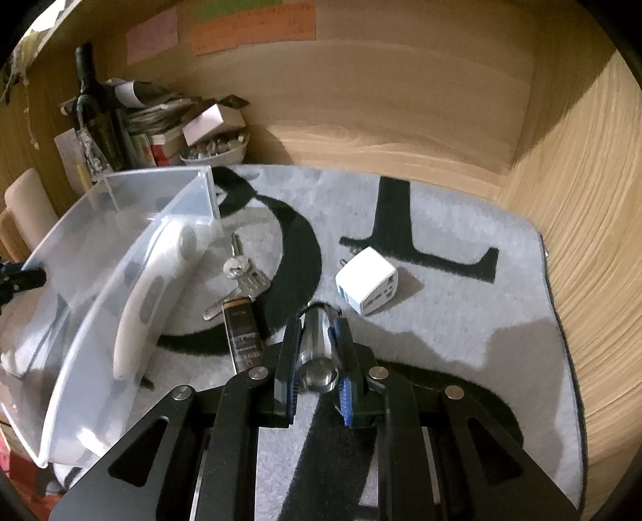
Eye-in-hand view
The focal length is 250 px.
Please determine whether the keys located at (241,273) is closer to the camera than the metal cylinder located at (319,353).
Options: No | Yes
No
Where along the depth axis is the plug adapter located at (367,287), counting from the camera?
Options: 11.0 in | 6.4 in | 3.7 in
6.4 in
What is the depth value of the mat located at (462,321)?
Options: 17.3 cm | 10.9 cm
17.3 cm
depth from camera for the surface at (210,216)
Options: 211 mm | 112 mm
211 mm
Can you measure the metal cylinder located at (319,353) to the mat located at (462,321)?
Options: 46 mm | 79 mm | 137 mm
137 mm
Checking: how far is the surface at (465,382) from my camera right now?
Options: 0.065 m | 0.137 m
0.137 m
